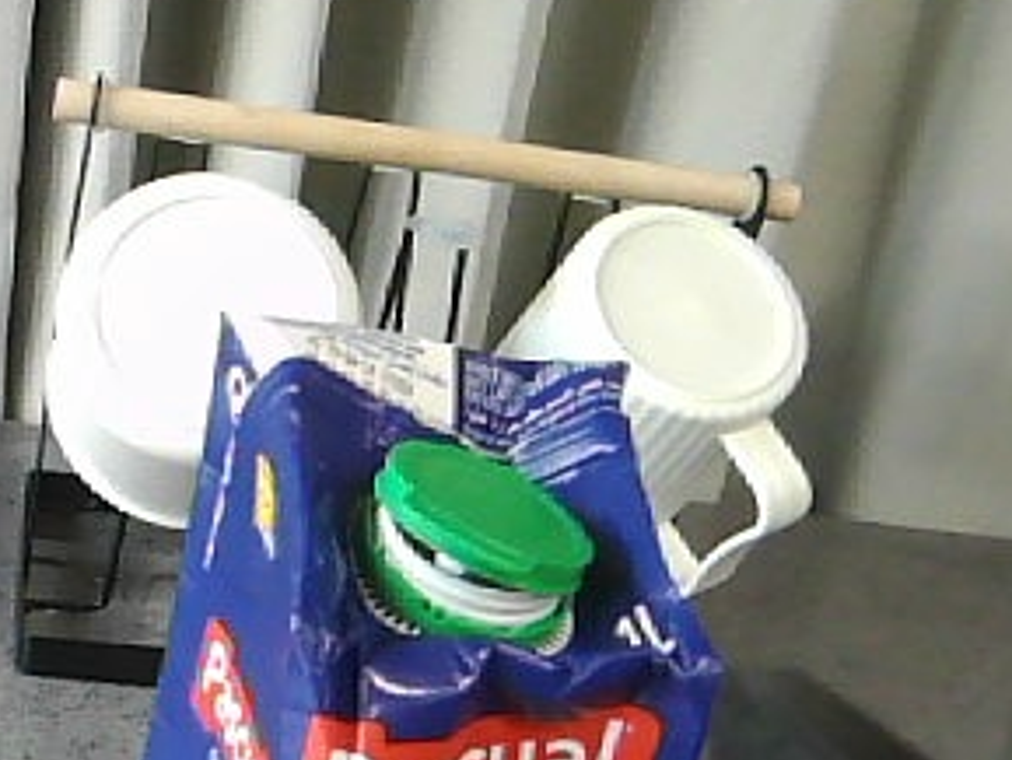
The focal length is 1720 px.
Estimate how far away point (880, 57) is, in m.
0.73
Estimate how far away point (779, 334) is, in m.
0.50
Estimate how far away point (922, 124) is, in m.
0.75
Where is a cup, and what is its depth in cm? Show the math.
Pixel: (663, 292)
Opposite edges: (587, 236), (798, 516)
Size in the image = √((798 - 587)² + (516 - 236)²) = 351 px
True size ≈ 10.0 cm
Depth = focal length × true size / size in the image = 1720 × 10.0 / 351 = 49.0 cm
